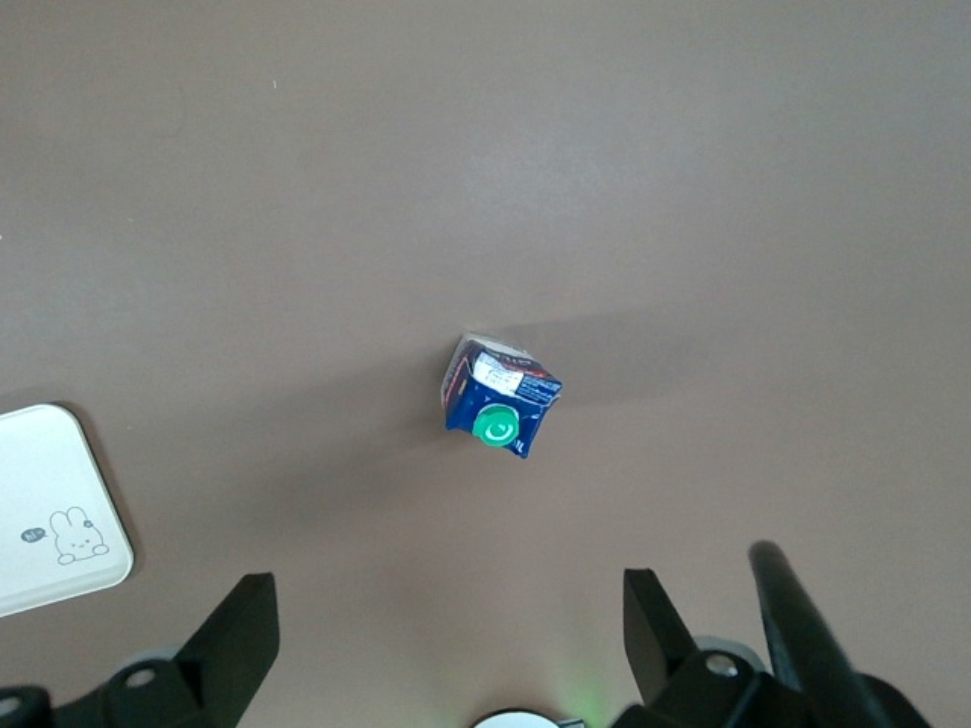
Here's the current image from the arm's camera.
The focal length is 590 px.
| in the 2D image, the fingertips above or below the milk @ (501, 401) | below |
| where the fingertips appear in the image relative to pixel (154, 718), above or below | above |
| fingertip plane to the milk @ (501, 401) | 27.8 centimeters |
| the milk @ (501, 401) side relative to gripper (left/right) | right |
